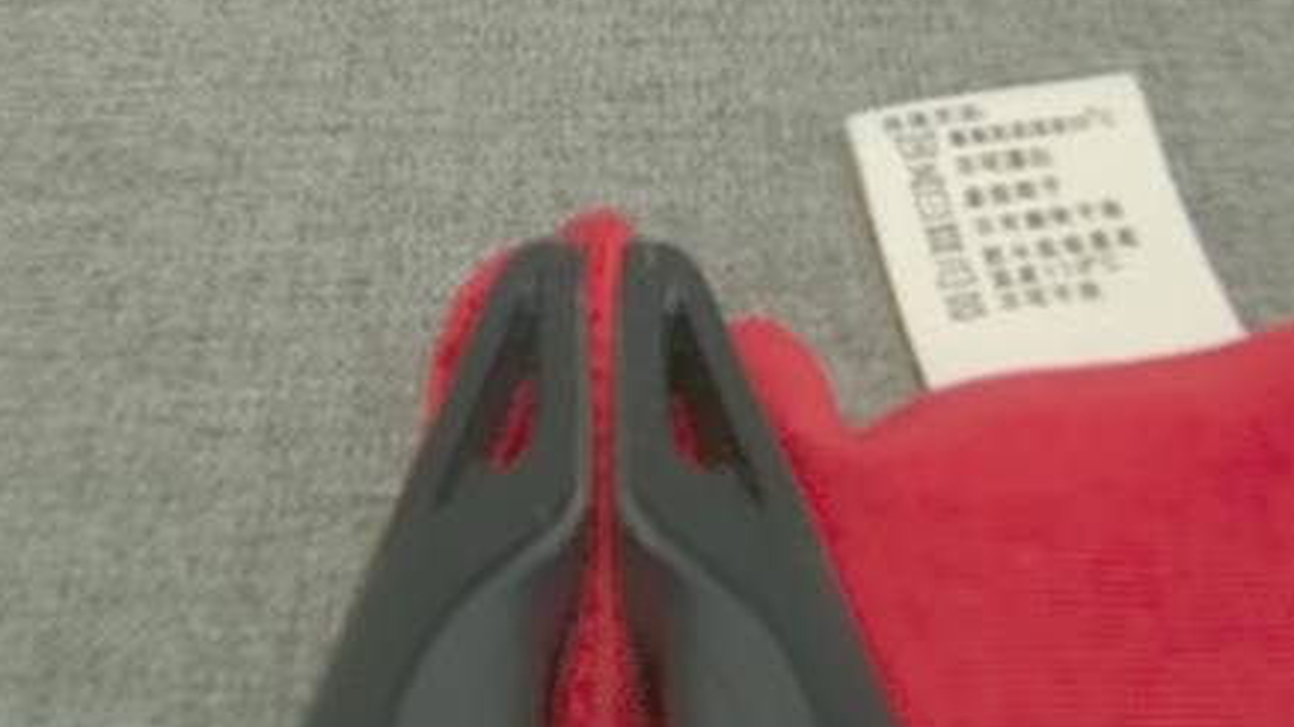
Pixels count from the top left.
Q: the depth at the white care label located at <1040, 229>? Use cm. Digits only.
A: 12.2
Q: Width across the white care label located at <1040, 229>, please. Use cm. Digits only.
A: 2.6
